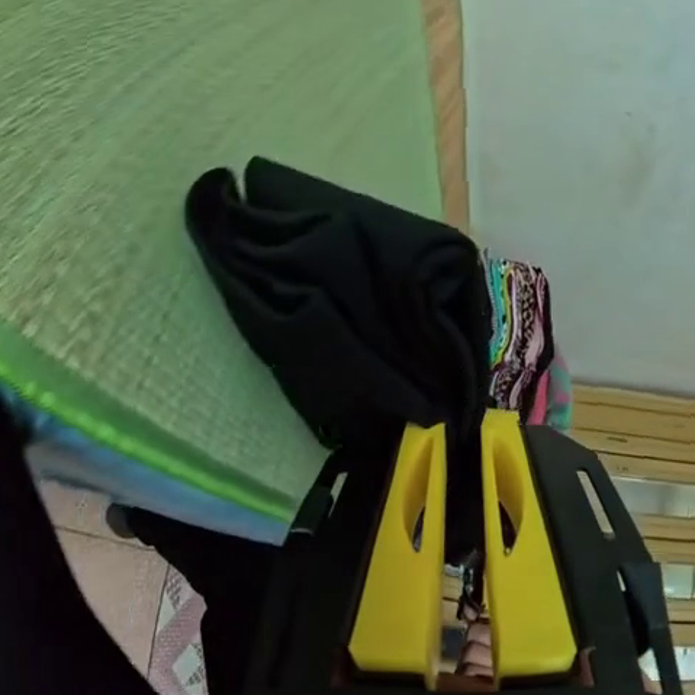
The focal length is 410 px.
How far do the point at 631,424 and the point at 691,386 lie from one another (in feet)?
1.37

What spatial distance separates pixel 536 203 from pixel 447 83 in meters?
0.57

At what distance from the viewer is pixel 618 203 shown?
3.739ft

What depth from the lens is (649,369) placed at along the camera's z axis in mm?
1713

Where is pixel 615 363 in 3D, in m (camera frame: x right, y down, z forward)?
(1.365, 0.038, 1.794)

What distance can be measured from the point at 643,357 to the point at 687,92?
1.33 meters

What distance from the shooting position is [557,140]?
1064 mm

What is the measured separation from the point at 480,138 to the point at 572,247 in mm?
544

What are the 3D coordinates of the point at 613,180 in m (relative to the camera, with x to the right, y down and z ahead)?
(0.802, -0.583, 1.085)

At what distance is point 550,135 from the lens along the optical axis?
41.94 inches

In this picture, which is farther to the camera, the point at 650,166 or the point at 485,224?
the point at 485,224

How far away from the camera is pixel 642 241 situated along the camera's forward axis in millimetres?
1203

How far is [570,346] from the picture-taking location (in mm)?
1819

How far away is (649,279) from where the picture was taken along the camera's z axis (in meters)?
1.31

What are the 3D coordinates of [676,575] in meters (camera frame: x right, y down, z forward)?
(1.578, 1.087, 1.324)

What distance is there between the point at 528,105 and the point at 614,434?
1.68 metres

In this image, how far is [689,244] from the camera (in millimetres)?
1115

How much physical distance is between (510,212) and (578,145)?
1.157ft

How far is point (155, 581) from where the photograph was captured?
1202mm
